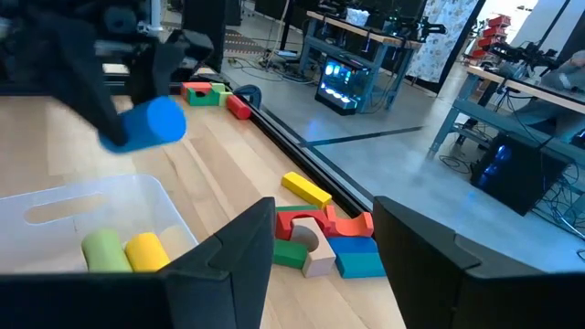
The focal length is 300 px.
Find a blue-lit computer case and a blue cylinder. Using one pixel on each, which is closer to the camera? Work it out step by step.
Blue-lit computer case: pixel (344, 72), depth: about 359.9 cm
Blue cylinder: pixel (155, 122), depth: about 18.9 cm
Depths: 18.9 < 359.9
Closer: blue cylinder
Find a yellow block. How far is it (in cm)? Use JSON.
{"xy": [147, 256], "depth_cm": 26.4}
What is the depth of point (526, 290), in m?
0.05
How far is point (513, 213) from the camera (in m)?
2.39
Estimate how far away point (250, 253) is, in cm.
7.5
